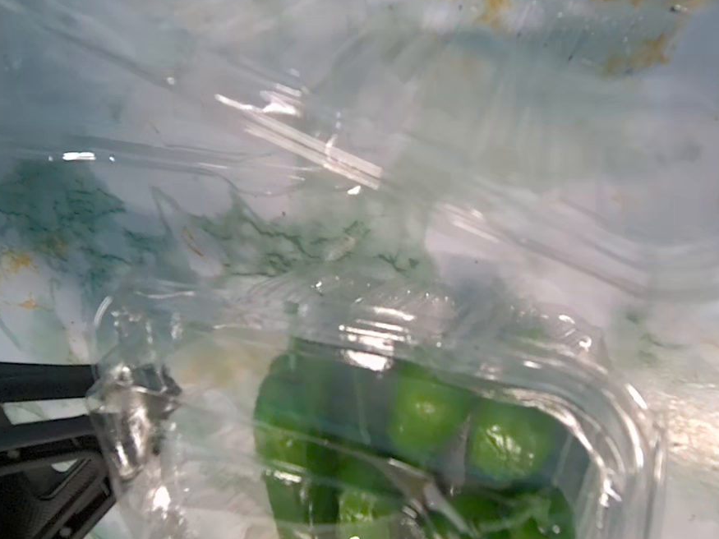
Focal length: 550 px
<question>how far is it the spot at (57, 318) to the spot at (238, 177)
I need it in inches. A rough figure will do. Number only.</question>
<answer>5</answer>
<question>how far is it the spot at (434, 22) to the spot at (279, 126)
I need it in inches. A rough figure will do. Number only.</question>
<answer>2</answer>
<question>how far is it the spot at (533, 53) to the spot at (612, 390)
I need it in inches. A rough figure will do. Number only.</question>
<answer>3</answer>
